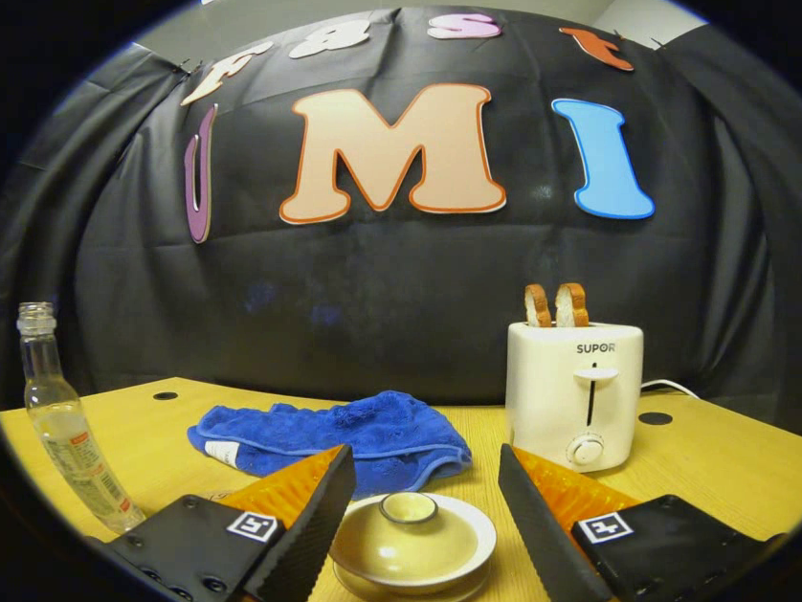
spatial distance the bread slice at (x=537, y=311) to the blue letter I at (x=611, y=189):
0.32m
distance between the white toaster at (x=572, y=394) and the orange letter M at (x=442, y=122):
0.51m
